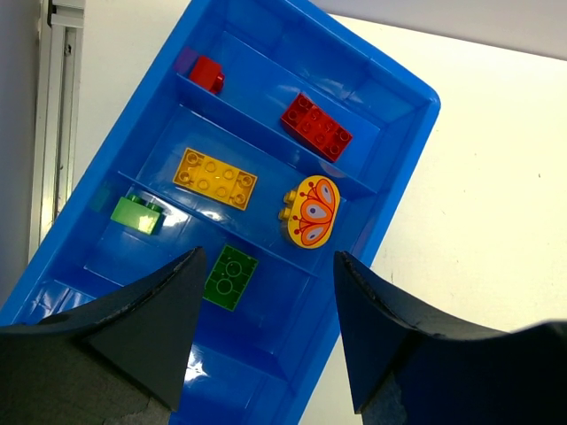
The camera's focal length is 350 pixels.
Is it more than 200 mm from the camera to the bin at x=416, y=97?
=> Yes.
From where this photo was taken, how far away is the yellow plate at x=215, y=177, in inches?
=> 11.4
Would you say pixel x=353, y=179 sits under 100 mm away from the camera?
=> No.
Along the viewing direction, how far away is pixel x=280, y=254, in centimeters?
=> 31.9
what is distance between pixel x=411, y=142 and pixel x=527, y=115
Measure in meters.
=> 0.237
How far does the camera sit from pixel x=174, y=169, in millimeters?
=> 300
